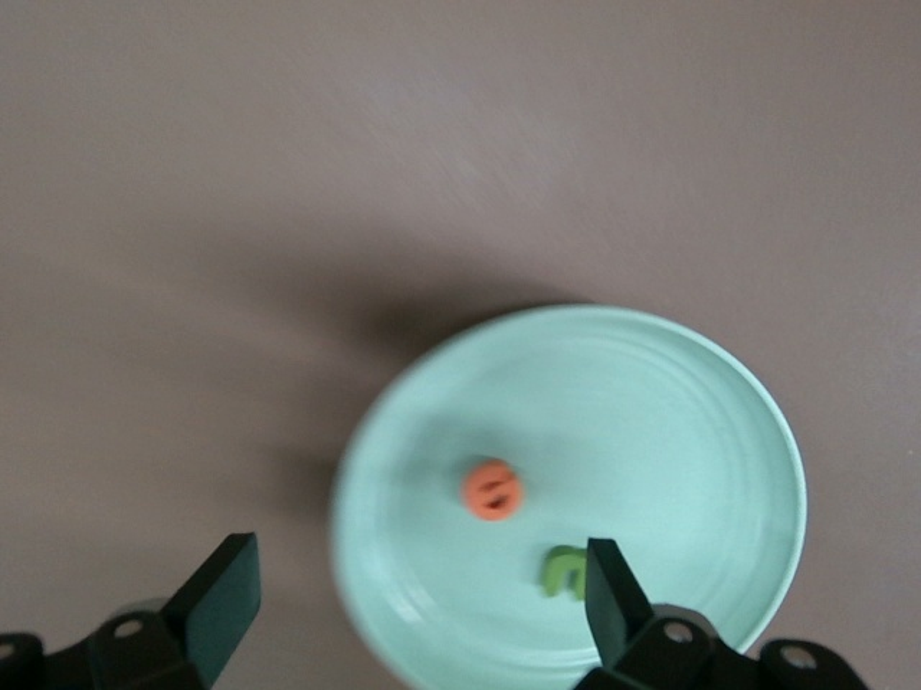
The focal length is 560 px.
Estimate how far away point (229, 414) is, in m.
0.249
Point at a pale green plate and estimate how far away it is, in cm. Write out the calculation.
Location: (691, 404)
Edges: (334, 498), (806, 498)
Size in pixels = 806 - 334 = 472 px
Real size ≈ 19.8 cm
Distance from the camera = focal length · real size / size in pixels = 560 · 19.8 / 472 = 23.5 cm
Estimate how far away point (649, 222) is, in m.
0.233
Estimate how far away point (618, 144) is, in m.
0.226
